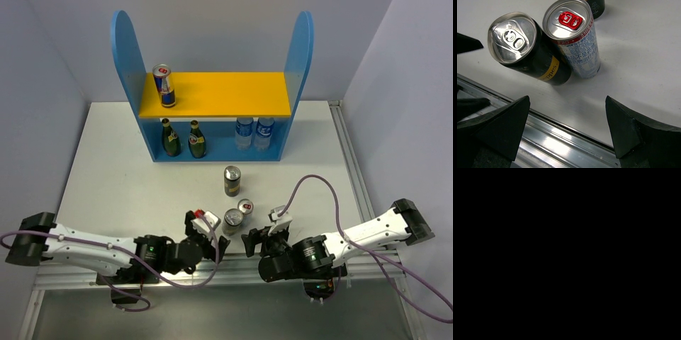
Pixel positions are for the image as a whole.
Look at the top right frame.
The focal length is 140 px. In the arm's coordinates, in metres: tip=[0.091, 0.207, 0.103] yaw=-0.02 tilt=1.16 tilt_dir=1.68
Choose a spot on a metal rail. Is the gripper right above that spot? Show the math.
Metal rail: at (562, 140)
Spot straight below the gripper: (585, 108)
Gap right in the image: about -0.041 m
Gap up in the image: about -0.055 m
Image right, in the arm's axes = (cos(yaw), sin(yaw)) = (cos(-0.02), sin(-0.02)) = (1.000, -0.020)
Image up, in the arm's axes = (-sin(yaw), cos(yaw)) = (0.020, 1.000)
Move = gap right * image right + gap up * image up = -0.041 * (1.000, -0.020) + (-0.055) * (0.020, 1.000) = (-0.042, -0.054) m
Goal = tip + move = (0.091, 0.207) + (-0.042, -0.054) = (0.049, 0.153) m
Distance to move = sqrt((-0.042)^2 + (-0.054)^2) = 0.068 m
Lined up (within 0.02 m)? 0.068 >= 0.02, so no
